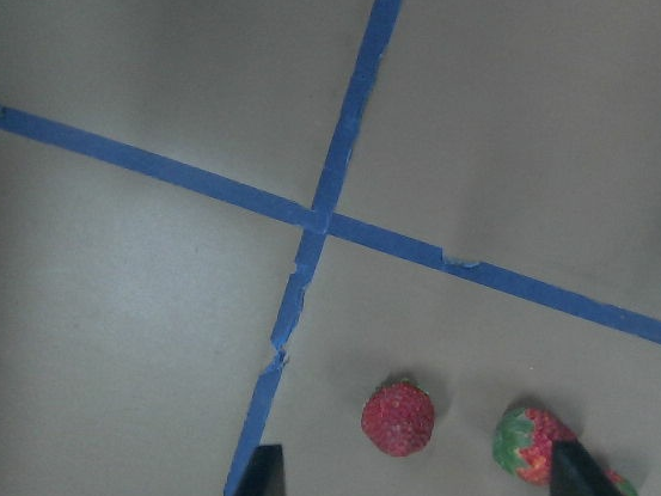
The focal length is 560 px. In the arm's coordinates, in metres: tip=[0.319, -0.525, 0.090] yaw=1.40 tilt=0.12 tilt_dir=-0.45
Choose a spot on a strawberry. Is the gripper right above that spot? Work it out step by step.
Strawberry: pixel (399, 414)
Going straight down, the gripper lands at: (409, 350)
Gap right in the picture ≈ -0.005 m
Gap up in the picture ≈ -0.019 m
Picture right, in the arm's axes = (cos(yaw), sin(yaw)) = (cos(1.40), sin(1.40)) = (0.170, 0.985)
Picture up, in the arm's axes = (-sin(yaw), cos(yaw)) = (-0.985, 0.170)
Move = gap right * picture right + gap up * picture up = -0.005 * (0.170, 0.985) + (-0.019) * (-0.985, 0.170) = (0.018, -0.008) m
Target = tip + move = (0.319, -0.525) + (0.018, -0.008) = (0.337, -0.533) m
Length of the move = sqrt(0.018^2 + (-0.008)^2) = 0.01970 m
Lined up (within 0.02 m)? 0.01970 < 0.02, so yes
